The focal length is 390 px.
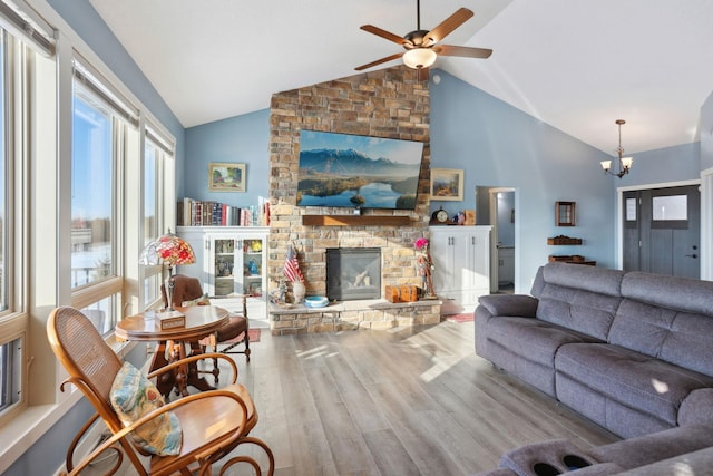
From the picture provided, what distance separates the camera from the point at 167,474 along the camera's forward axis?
1.52 meters

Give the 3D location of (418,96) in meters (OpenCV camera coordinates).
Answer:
(0.88, -2.02, 5.59)

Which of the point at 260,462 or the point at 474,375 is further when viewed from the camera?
the point at 474,375

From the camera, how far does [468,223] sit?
6.11m

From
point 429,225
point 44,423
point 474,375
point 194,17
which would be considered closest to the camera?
point 44,423

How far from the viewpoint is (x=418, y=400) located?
2.94m

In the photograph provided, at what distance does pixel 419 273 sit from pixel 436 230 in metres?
0.73

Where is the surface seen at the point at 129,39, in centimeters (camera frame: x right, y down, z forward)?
(-161, -141, 279)

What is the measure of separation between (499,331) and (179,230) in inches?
152

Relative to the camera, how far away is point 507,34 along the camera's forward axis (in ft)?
16.0

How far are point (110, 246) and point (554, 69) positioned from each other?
556cm

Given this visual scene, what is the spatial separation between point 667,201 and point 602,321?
4968 millimetres

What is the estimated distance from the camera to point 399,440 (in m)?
2.38

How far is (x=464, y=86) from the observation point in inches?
249

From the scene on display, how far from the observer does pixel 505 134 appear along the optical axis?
258 inches

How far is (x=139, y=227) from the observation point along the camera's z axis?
3312mm

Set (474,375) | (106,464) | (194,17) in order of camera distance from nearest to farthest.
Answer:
1. (106,464)
2. (194,17)
3. (474,375)

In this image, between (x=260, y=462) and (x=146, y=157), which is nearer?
(x=260, y=462)

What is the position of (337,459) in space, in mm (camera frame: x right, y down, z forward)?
(-109, 1238, 2189)

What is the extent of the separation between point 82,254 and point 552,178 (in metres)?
6.80

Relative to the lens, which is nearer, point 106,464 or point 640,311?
point 106,464

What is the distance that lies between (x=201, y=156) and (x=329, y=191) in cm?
183

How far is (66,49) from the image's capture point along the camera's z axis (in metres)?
1.97
